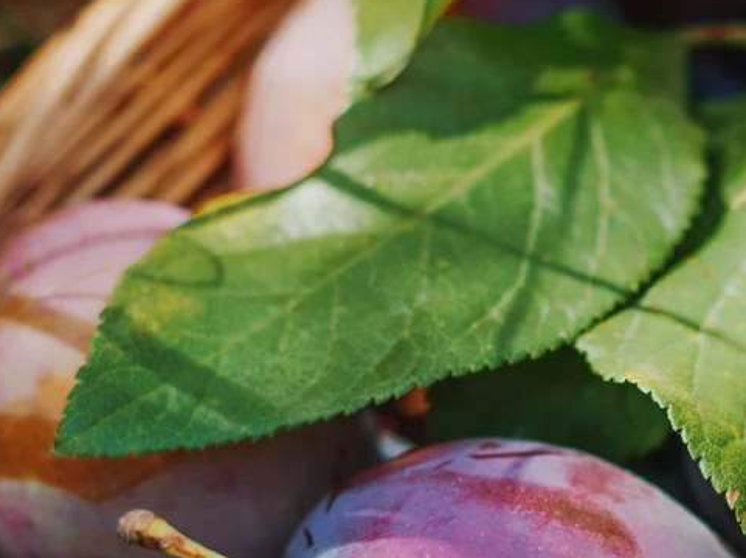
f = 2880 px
camera range to the green leaf at (407, 244) (cm) = 30
distance from the surface at (579, 208) to the green leaf at (407, 244) (cm) = 2
camera depth of the surface at (486, 485) (cm) = 29
camera depth of the surface at (17, 318) (cm) = 31
